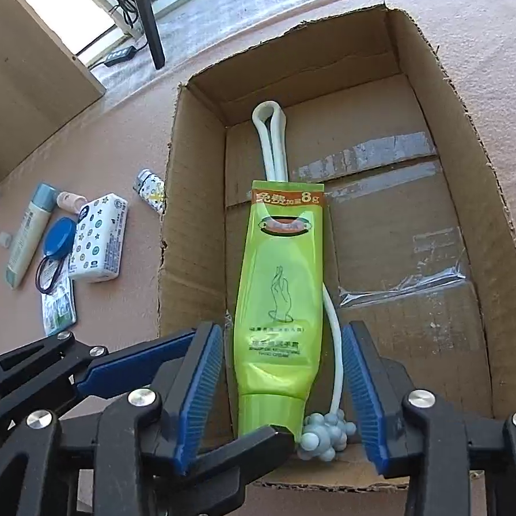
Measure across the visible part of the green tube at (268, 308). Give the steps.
True span ≈ 4.4 cm
Endpoints: (237, 306), (321, 312)
Apparent span = sqrt((321 - 237)^2 + (312 - 306)^2) = 84 px
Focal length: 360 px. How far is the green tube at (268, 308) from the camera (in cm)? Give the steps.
Depth = focal length * true span / apparent span = 360 * 4.4 / 84 = 18.9 cm
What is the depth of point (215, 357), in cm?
10.7
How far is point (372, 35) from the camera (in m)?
0.21
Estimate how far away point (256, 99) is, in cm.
26.7
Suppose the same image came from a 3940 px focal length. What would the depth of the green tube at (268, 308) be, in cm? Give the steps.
Depth = focal length * true span / apparent span = 3940 * 4.4 / 84 = 206.4 cm
